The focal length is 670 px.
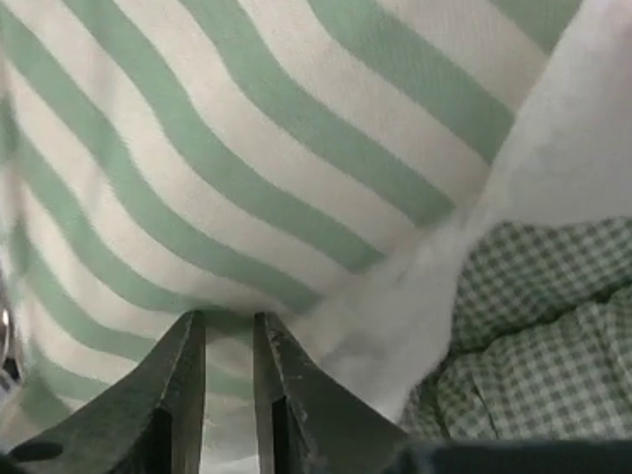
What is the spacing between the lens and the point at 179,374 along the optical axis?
0.336 feet

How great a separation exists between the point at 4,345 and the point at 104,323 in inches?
24.33

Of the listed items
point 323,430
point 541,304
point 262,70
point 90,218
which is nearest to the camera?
point 323,430

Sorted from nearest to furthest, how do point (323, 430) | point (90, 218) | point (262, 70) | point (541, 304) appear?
point (323, 430) < point (262, 70) < point (90, 218) < point (541, 304)

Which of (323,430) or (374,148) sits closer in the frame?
(323,430)

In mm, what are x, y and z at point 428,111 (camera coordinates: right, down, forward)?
(18, -21, 113)

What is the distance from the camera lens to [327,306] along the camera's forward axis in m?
0.143

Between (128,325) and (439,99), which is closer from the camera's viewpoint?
(439,99)

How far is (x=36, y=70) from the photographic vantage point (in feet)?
0.411

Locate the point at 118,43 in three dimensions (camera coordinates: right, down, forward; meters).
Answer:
(-0.036, -0.036, 0.119)

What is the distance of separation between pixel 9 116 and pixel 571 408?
0.770 feet

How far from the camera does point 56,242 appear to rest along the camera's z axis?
0.444 ft

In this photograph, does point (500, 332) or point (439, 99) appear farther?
point (500, 332)

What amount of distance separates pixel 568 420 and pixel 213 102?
0.714 ft

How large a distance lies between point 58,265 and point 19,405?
3.5 centimetres

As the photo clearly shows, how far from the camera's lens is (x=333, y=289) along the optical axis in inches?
5.50

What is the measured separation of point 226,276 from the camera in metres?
0.131

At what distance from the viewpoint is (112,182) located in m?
0.126

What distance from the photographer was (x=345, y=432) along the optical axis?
0.081 meters

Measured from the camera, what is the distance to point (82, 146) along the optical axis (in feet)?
0.418

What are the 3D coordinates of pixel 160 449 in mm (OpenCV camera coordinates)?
(-17, 24, 72)

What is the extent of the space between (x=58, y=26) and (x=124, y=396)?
0.237 ft

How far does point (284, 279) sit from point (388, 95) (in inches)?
1.72
